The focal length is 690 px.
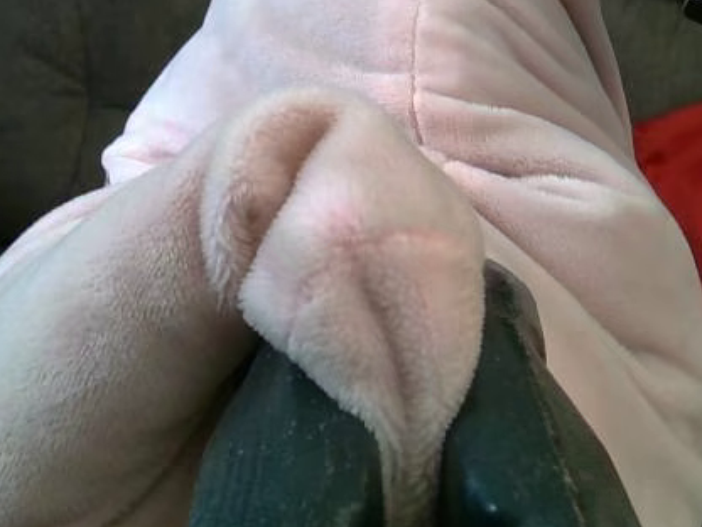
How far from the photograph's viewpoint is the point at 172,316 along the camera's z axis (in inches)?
2.71

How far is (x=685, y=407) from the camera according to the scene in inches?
5.28

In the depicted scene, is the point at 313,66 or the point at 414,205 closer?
the point at 414,205

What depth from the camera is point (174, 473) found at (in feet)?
0.27

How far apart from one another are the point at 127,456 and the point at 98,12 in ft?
1.61

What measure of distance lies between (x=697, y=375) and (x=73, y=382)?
12.0 centimetres

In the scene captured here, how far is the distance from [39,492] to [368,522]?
40mm

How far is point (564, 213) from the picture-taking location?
126mm

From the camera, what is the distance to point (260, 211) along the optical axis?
67 mm

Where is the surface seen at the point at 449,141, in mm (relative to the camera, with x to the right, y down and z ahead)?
(19, -23, 130)

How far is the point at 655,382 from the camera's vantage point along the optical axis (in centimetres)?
13.0

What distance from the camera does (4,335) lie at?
7.4 centimetres

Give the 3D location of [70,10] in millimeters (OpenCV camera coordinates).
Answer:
(-203, -182, 481)

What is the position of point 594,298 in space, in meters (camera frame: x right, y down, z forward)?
(0.044, 0.006, 0.125)

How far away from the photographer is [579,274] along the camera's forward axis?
0.12 meters

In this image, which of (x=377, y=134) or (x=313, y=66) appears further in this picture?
(x=313, y=66)

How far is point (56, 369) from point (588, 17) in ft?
0.54

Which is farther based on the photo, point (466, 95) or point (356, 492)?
point (466, 95)

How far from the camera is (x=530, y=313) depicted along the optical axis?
3.24 inches

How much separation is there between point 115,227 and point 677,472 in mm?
107
